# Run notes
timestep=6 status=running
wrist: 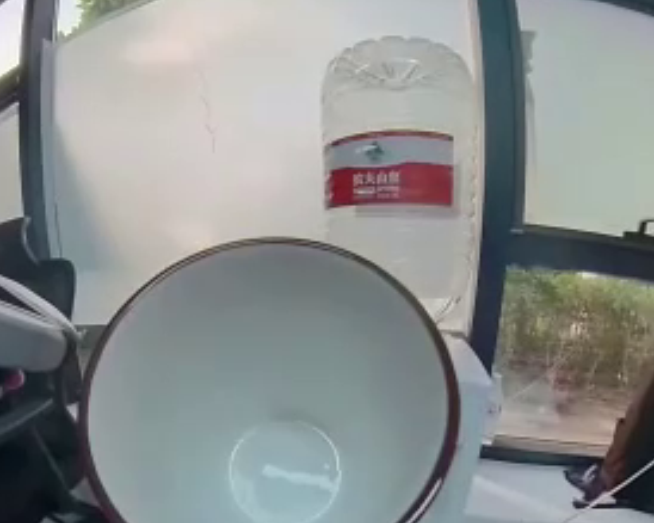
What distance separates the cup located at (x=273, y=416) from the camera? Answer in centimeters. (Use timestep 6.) Roughly 9.5 centimeters.
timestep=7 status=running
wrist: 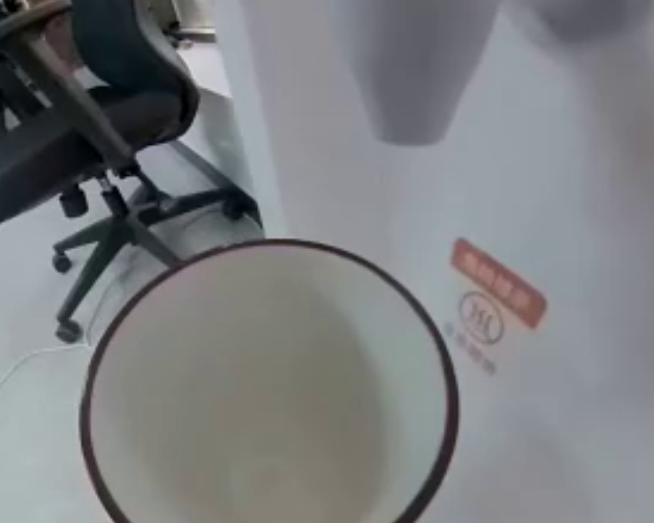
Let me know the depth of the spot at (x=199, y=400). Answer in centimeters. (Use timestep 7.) Roughly 8.8 centimeters.
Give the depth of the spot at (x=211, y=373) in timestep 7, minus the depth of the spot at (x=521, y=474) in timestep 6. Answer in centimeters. -82.3 centimeters.
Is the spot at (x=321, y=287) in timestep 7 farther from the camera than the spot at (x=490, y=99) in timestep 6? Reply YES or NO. NO.
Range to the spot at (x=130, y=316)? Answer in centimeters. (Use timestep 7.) Roughly 8.7 centimeters.
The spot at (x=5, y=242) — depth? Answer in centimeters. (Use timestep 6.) Roughly 85.4 centimeters.
